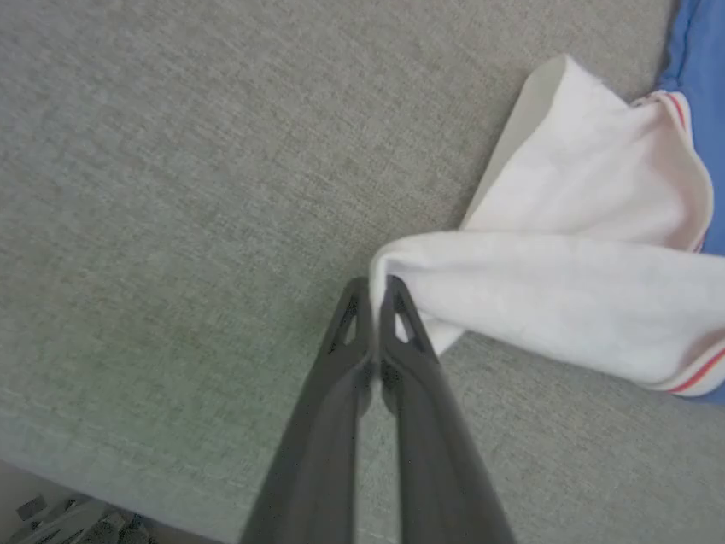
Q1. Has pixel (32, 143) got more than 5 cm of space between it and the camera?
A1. Yes

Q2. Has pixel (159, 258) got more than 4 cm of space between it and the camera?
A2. Yes

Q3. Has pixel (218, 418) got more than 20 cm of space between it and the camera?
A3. No

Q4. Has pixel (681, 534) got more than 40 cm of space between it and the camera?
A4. No

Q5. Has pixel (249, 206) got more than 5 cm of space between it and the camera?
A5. Yes

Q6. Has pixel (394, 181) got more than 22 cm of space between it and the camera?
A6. No

